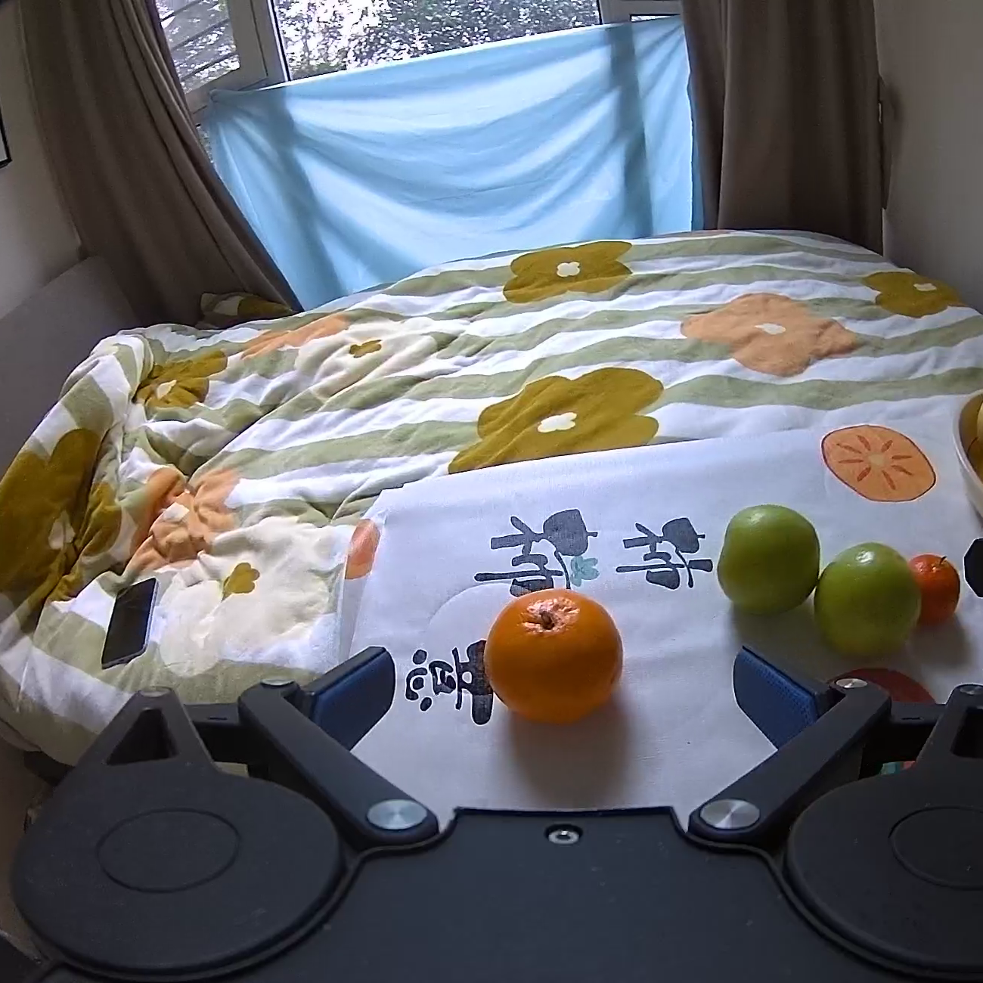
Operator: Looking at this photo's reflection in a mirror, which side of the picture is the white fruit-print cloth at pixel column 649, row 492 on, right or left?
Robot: left
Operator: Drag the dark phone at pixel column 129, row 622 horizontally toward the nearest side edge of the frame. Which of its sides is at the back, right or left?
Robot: right
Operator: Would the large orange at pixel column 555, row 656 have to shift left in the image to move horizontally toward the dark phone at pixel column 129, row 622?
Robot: yes
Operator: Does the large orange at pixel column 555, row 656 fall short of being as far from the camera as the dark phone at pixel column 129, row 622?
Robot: yes
